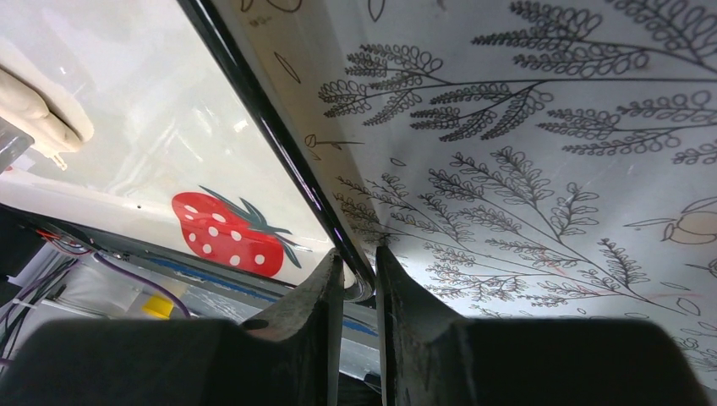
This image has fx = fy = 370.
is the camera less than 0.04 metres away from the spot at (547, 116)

no

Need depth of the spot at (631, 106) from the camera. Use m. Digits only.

0.061

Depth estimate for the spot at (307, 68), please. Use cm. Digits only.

8.0

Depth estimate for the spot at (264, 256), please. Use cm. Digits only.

19.8

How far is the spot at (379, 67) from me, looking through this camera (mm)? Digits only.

73

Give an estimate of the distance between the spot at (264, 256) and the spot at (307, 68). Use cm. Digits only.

13.8

